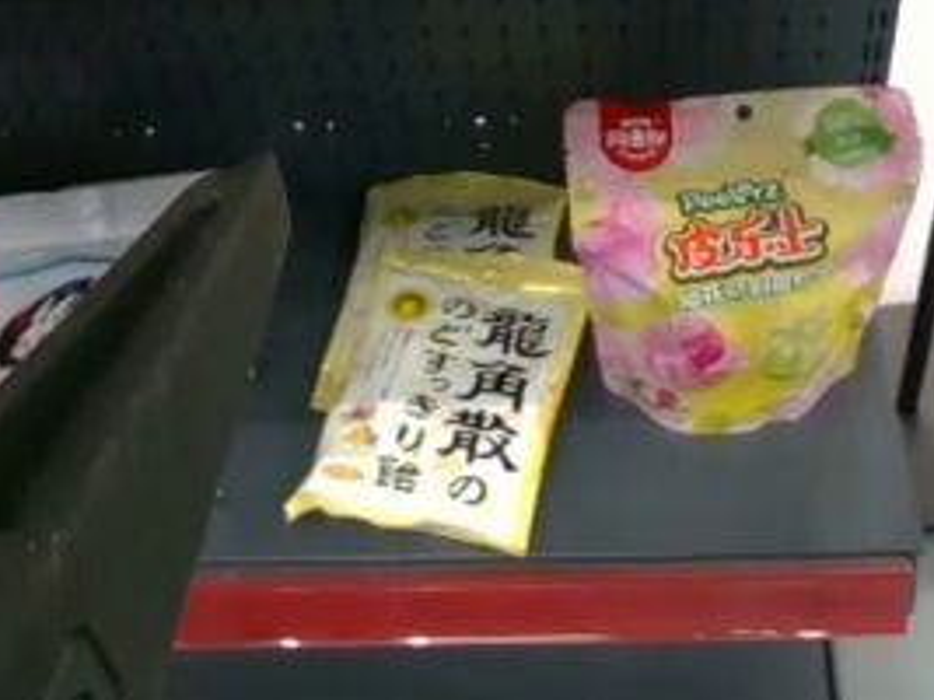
[request] Would it be wrong to say the yellow pack is in the left half of the picture?
[reply] yes
[request] To get the yellow pack sliding away from the yellow packet at (446, 414), which side of it do I hit, left or right, camera view?
[reply] left
[request] If you convert top-origin pixel y to y-up coordinates using y' = height - y, which has the smaller y', the yellow pack or the yellow packet at (446, 414)?
[reply] the yellow packet
